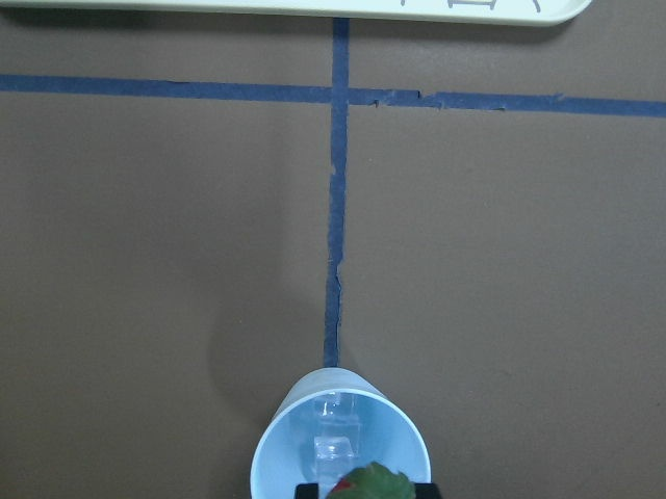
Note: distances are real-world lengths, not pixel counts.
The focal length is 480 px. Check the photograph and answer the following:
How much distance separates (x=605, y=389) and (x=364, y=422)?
150 millimetres

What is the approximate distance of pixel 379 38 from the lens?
0.29 meters

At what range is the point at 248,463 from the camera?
0.28 meters

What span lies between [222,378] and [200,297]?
4.9 cm

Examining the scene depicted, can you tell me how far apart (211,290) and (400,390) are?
12.6 cm

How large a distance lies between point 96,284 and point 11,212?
0.06m

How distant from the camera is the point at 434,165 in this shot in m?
0.29

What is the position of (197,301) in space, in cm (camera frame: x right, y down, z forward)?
(-8.0, 2.9, 28.3)

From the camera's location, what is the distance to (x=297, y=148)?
285 millimetres

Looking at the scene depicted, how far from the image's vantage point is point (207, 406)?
0.28 m

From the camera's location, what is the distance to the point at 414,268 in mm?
289

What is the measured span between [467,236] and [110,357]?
0.22 meters

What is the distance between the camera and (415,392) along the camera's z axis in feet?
0.95

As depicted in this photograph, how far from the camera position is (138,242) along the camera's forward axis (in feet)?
0.92

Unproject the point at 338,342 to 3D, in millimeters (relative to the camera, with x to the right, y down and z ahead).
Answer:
(3, 54, 287)

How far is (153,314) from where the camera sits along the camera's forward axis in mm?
282

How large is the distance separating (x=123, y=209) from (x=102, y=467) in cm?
15.0

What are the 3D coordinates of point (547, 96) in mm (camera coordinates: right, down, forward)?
(130, -95, 293)
